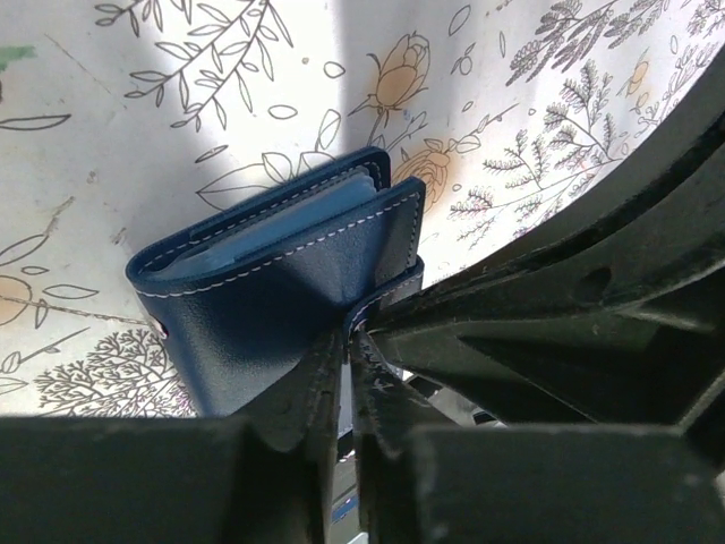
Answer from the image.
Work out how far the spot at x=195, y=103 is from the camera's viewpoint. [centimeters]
The spot at x=195, y=103 sits about 9.7 cm away.
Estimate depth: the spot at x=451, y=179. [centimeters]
The depth is 16.5 cm.
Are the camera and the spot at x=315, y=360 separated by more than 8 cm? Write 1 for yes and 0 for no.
1
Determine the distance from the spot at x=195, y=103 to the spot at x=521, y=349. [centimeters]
Just about 9.4 cm.
